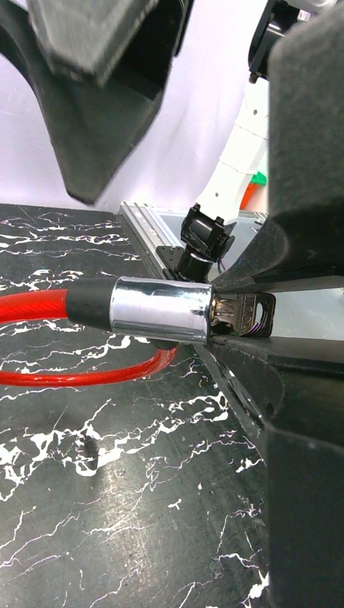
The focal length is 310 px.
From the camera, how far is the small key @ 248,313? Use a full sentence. The distance from the camera to the small key @ 248,313 is 4.8 in.
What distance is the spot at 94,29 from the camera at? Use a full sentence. The spot at 94,29 lies at roughly 3.0 in from the camera.
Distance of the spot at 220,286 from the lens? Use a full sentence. Looking through the camera, the spot at 220,286 is about 4.6 in away.
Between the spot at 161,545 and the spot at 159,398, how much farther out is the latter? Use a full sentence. The distance from the camera to the spot at 159,398 minus the distance to the spot at 161,545 comes out to 4.6 in.
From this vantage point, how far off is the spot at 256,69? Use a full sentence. The camera sees the spot at 256,69 at a depth of 15.5 in.
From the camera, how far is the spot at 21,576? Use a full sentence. The distance from the camera to the spot at 21,576 is 9.4 in.
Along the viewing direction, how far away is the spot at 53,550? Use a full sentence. From the lens, the spot at 53,550 is about 10.1 in away.
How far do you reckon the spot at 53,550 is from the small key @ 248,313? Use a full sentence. The 3D distance between the spot at 53,550 and the small key @ 248,313 comes to 10.8 in.
